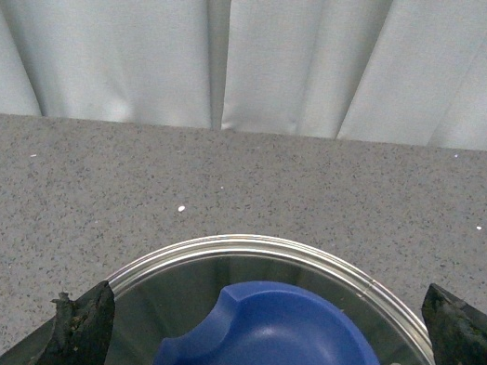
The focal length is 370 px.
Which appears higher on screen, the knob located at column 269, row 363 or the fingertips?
the fingertips
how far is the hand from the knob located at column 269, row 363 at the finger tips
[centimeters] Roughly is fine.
2
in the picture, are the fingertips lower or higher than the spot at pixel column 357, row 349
higher
